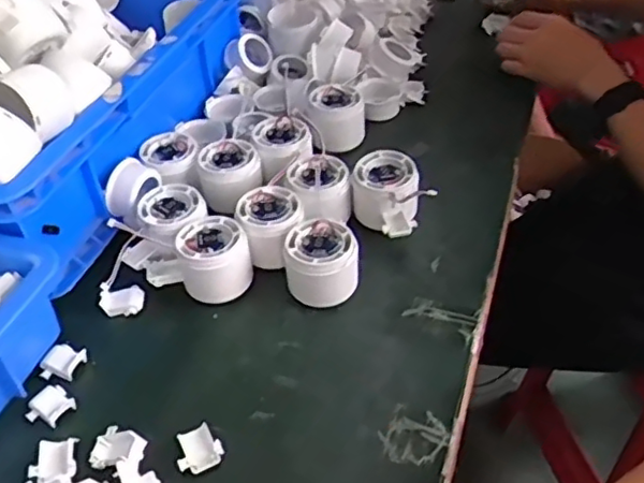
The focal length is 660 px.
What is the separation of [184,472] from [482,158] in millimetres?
442

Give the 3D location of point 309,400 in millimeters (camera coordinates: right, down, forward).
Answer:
(-9, 115, 479)

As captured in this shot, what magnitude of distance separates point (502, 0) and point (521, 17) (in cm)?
11.4

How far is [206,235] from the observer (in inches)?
21.23

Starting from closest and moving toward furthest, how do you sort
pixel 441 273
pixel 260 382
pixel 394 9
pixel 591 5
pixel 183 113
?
pixel 260 382 < pixel 441 273 < pixel 183 113 < pixel 394 9 < pixel 591 5

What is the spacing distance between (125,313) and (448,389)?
10.34 inches

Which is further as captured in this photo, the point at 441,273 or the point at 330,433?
the point at 441,273

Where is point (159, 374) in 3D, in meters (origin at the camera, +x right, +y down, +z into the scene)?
(-0.122, 0.099, 0.497)

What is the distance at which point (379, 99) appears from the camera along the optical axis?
0.738 m

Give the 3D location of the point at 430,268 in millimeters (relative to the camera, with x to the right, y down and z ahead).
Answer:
(94, 24, 574)

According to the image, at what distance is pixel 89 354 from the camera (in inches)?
20.09

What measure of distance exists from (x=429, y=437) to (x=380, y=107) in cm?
39.8

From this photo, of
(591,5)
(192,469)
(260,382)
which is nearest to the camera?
(192,469)

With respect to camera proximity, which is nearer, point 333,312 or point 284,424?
point 284,424

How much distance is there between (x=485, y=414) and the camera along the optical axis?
1239mm

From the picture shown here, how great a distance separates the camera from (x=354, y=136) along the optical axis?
70.0cm

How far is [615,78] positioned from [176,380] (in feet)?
1.986

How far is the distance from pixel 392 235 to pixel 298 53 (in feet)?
0.988

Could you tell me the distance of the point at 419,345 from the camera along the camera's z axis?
0.506 metres

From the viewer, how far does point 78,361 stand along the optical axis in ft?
1.654

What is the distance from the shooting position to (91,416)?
18.64 inches

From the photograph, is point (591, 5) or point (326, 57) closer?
point (326, 57)

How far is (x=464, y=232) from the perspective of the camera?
60.3 cm
